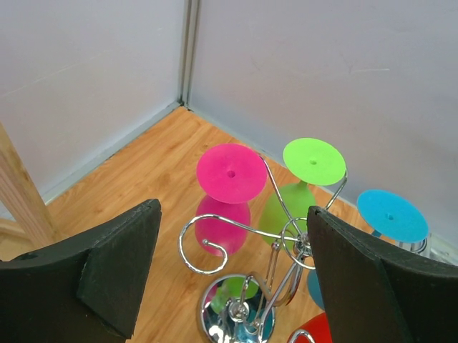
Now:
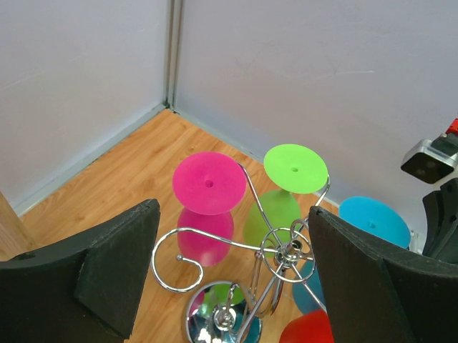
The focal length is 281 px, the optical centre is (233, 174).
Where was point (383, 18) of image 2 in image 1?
[400, 15]
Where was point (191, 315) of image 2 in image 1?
[205, 307]
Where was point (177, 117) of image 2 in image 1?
[192, 114]
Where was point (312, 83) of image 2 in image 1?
[327, 81]
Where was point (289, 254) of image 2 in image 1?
[309, 242]
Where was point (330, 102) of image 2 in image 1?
[345, 100]
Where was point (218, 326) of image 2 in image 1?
[232, 317]
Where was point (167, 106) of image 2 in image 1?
[182, 104]
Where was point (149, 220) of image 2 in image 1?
on the gripper
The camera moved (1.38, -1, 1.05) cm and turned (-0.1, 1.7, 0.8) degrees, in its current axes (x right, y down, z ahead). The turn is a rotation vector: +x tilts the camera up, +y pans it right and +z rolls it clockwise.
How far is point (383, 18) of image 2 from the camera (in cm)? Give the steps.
In image 1: (400, 15)
Lens distortion: small
With the camera's turn undone = (400, 15) rotated by (0.1, -1.7, -0.8) degrees = (387, 15)
Disparity in x = 387 − 383 = 4 px, too small to triangulate
Depth by eye ≈ 49.7 cm
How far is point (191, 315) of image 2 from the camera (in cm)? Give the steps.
In image 1: (205, 307)
Lens distortion: small
With the camera's turn undone = (205, 307) rotated by (0.1, -1.7, -0.8) degrees = (198, 307)
Disparity in y = 307 − 315 = -8 px, too small to triangulate
Depth by eye ≈ 49.4 cm
